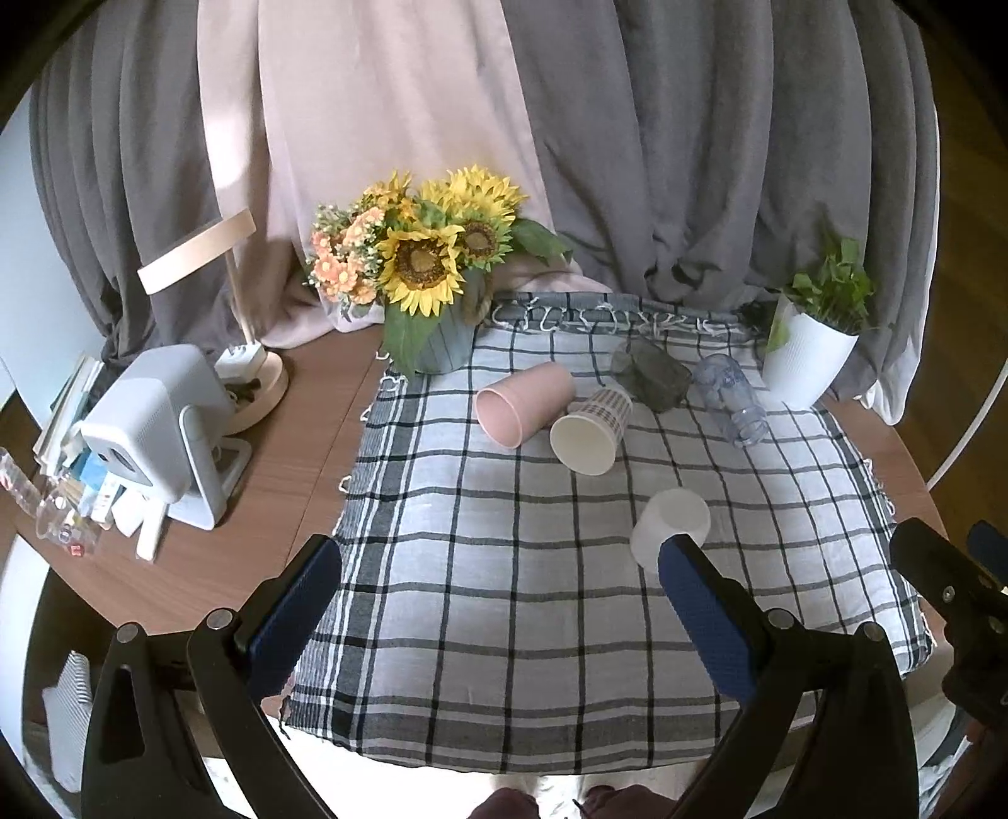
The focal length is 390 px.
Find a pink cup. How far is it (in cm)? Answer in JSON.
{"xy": [523, 402], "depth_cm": 40.1}
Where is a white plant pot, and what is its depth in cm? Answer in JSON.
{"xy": [806, 353], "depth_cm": 40.4}
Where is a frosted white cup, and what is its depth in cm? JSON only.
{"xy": [680, 510], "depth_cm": 30.2}
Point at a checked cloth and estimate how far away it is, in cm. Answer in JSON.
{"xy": [491, 629], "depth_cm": 29.8}
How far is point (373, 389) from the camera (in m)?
0.532
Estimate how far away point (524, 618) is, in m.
0.304
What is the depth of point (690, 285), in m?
0.559
